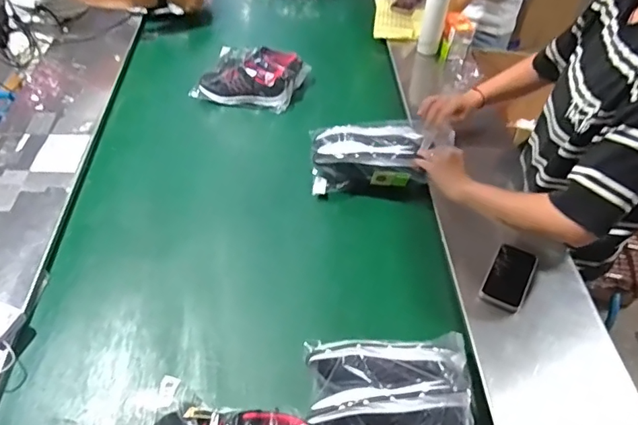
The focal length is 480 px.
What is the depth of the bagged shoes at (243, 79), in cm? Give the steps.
Opposite edges: (190, 94), (310, 67)
Real size ≈ 33.5 cm
Size in the image = √((310 - 190)² + (94 - 67)²) = 123 px
Distance from the camera = focal length · real size / size in the image = 480 · 33.5 / 123 = 130.7 cm
